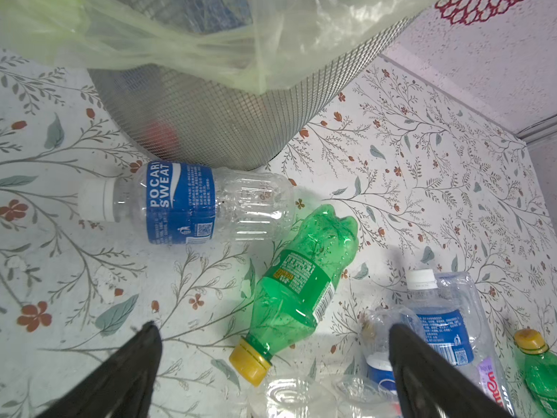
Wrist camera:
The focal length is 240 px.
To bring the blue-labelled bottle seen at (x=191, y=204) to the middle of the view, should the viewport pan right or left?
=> Left.
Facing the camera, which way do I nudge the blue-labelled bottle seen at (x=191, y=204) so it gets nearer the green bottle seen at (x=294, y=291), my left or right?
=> Left.
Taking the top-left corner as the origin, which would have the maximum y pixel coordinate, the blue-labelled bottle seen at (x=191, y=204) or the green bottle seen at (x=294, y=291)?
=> The green bottle.
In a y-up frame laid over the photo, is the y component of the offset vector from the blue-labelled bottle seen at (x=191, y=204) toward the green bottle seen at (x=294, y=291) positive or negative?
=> Negative.
